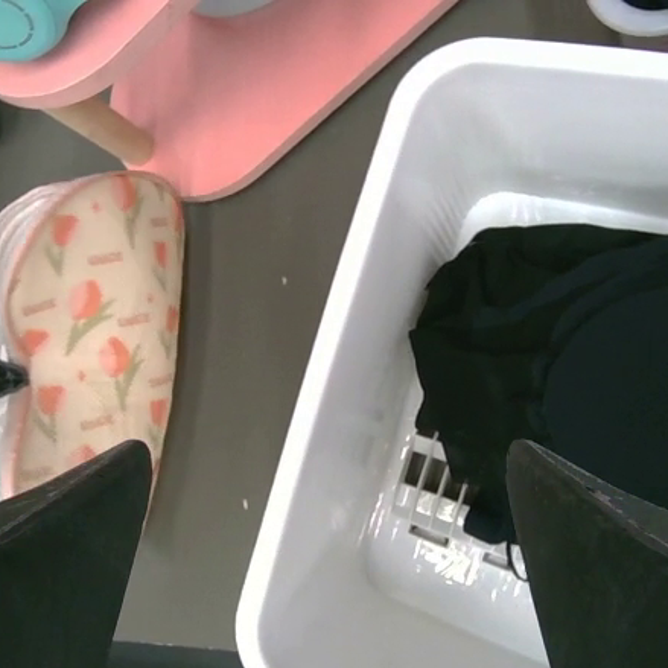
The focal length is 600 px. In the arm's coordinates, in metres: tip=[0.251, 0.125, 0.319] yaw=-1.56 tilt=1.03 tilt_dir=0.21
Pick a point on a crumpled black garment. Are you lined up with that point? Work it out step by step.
Crumpled black garment: pixel (617, 365)
Going straight down, the gripper lands at: (447, 449)
Gap right in the image ≈ 0.091 m
Gap up in the image ≈ 0.042 m
Image right, in the arm's axes = (cos(yaw), sin(yaw)) = (cos(-1.56), sin(-1.56)) = (0.011, -1.000)
Image up, in the arm's axes = (-sin(yaw), cos(yaw)) = (1.000, 0.011)
Move = gap right · image right + gap up · image up = 0.091 · (0.011, -1.000) + 0.042 · (1.000, 0.011) = (0.043, -0.091) m
New position = tip + move = (0.251, 0.125) + (0.043, -0.091) = (0.294, 0.034) m
Length of the move = √(0.043² + (-0.091)²) = 0.101 m
Lined up (within 0.02 m)? 0.101 ≥ 0.02, so no
